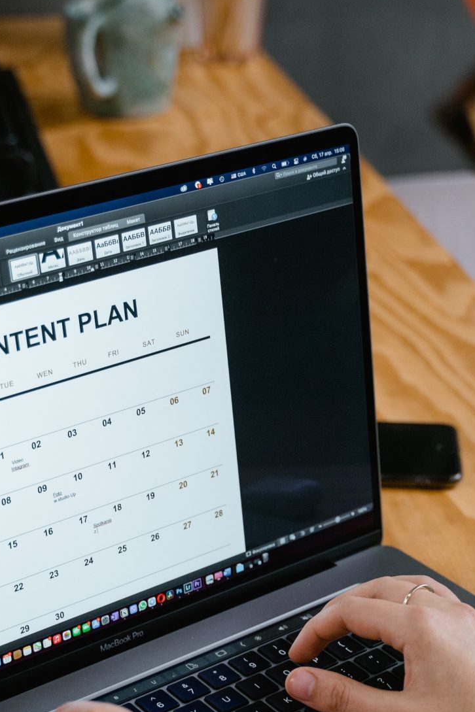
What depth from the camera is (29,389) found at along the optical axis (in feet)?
2.35

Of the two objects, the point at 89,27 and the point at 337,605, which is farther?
the point at 89,27

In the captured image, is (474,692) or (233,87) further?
(233,87)

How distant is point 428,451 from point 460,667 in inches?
13.2

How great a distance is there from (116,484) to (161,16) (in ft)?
3.10

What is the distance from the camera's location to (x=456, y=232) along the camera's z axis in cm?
179

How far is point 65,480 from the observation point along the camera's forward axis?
738mm

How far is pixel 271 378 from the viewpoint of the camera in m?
0.82

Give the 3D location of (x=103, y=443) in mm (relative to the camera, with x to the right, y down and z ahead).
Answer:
(-71, 47, 749)

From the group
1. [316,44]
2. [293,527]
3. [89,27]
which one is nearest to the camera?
[293,527]

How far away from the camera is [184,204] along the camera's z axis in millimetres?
763

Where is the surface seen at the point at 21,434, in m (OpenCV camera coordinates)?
(-0.11, 0.04, 0.72)

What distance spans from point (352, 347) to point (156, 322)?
0.15m

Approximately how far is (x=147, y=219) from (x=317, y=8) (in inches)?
59.7

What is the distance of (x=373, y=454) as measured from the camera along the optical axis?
874 mm

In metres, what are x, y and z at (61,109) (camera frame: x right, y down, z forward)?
(-0.21, -0.29, 1.69)

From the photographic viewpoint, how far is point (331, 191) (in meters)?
0.83

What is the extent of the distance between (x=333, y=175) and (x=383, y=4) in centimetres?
145

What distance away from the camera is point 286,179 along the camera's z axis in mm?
807

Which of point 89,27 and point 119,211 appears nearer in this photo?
point 119,211

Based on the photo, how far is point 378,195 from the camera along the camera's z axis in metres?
1.54

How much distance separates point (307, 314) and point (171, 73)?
0.88 meters

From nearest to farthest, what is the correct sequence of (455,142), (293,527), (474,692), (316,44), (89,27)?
1. (455,142)
2. (474,692)
3. (293,527)
4. (89,27)
5. (316,44)
